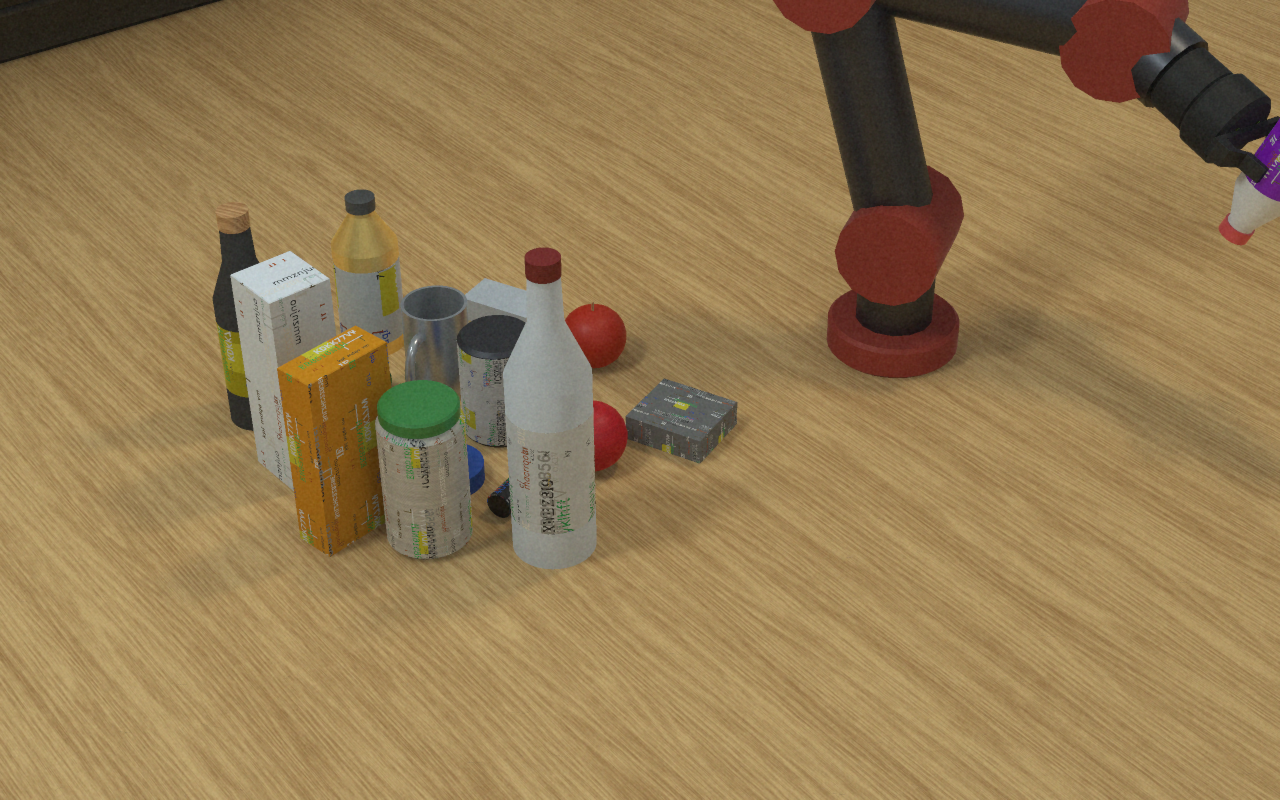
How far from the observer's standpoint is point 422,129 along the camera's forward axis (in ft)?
7.988

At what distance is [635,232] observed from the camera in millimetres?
2223

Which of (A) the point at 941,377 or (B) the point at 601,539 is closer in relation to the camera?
(B) the point at 601,539

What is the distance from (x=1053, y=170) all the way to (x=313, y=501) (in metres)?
1.055

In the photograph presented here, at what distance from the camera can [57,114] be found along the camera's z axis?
2.476 meters

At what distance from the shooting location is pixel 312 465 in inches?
67.00

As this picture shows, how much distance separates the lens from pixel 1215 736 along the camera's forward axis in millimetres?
1564

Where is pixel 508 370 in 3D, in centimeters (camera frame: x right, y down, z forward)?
(-11.1, -2.5, 165.0)

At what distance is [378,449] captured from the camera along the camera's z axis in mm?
1706

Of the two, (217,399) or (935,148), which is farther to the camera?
(935,148)

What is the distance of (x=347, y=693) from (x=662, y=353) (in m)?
0.567

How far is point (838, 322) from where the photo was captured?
2002 mm

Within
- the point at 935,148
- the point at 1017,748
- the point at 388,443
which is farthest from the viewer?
the point at 935,148

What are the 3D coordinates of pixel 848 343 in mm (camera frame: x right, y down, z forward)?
(211, -57, 1978)

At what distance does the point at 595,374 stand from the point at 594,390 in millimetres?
28

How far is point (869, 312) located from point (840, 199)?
1.102ft

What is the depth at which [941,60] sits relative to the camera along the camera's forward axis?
101.77 inches
